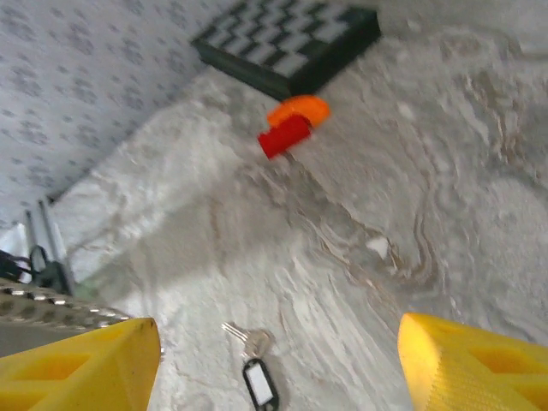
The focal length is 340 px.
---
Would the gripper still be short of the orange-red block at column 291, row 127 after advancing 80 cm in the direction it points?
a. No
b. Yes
a
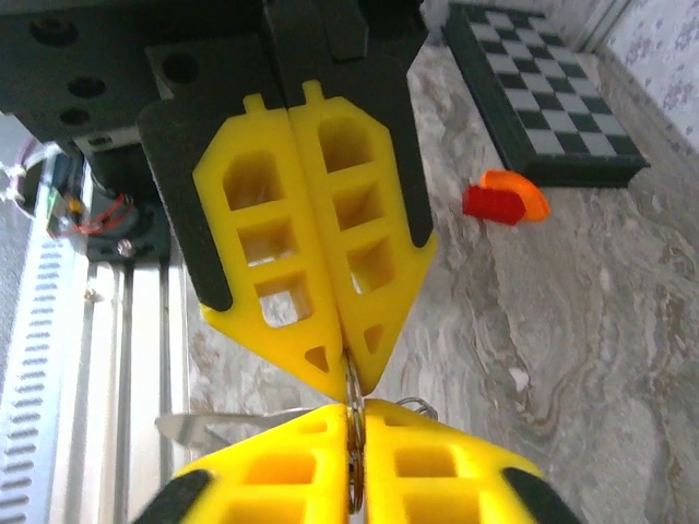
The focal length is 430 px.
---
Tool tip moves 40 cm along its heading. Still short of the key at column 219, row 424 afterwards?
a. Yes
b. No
b
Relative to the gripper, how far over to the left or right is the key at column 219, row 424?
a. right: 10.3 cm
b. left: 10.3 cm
b
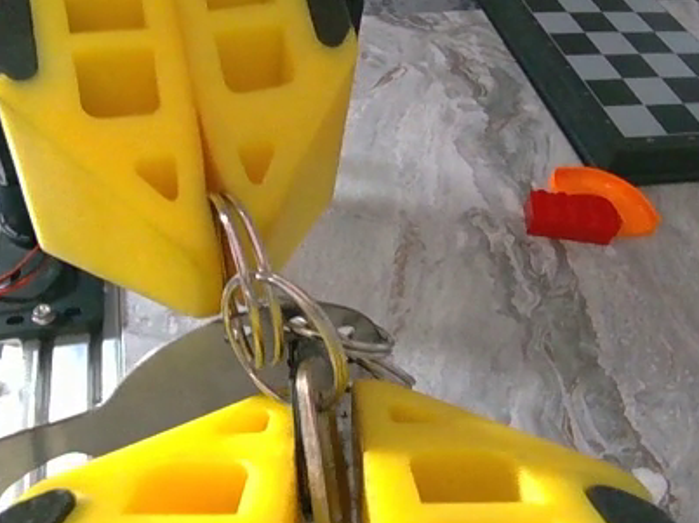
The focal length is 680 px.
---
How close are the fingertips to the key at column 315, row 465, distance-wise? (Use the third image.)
1.7 cm
